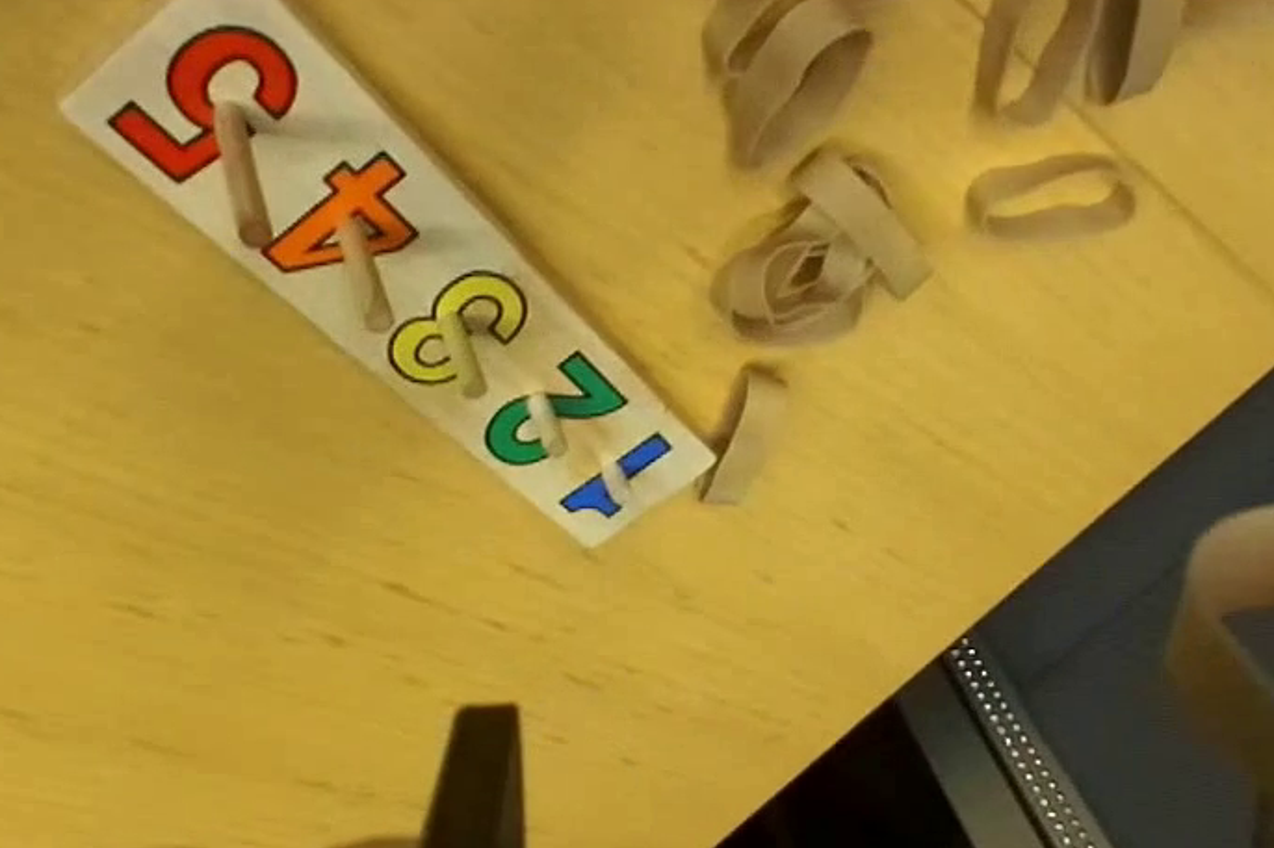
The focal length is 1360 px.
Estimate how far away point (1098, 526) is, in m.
0.559
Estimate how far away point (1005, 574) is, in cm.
55.6
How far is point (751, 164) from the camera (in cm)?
37.4
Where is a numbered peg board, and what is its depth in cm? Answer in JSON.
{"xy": [223, 47], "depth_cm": 29.6}
